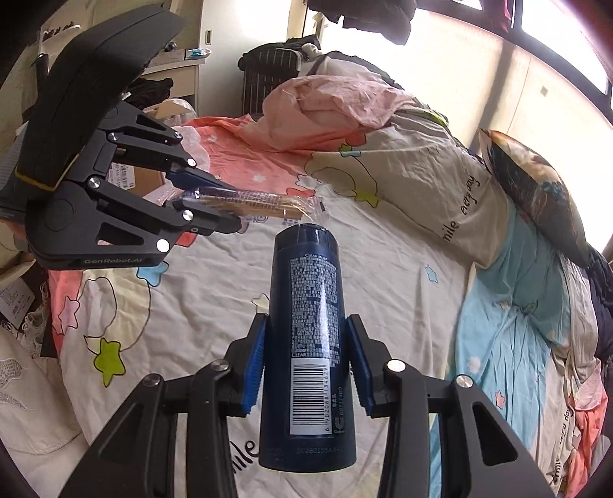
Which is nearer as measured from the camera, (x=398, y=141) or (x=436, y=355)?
(x=436, y=355)

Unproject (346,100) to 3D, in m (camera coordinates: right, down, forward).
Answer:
(0.090, -0.363, 0.436)

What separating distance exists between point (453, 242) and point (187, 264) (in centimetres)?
46.0

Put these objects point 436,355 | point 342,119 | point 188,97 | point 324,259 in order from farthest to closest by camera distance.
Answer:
point 188,97, point 342,119, point 436,355, point 324,259

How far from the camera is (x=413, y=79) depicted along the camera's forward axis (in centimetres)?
87.5

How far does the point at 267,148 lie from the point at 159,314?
1.569ft

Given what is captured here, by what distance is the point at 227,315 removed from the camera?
260 mm

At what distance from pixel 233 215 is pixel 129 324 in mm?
217

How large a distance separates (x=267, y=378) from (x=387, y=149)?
1.588 ft

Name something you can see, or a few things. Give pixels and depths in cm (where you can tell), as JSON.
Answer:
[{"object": "dark blue bottle", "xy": [310, 330], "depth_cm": 9.7}, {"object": "cabinet", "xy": [180, 69]}, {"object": "striped suitcase", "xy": [272, 77], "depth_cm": 77.3}]

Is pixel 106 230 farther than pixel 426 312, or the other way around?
pixel 426 312

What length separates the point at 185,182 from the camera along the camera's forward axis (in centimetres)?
14.2

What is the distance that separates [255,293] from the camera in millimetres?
288

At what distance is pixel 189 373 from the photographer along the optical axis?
207 millimetres

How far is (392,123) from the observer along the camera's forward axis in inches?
18.29

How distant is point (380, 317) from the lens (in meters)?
0.29

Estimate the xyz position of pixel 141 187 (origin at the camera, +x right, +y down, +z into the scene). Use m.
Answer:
(-0.328, -0.148, 0.364)

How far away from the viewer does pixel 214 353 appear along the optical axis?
0.23 metres
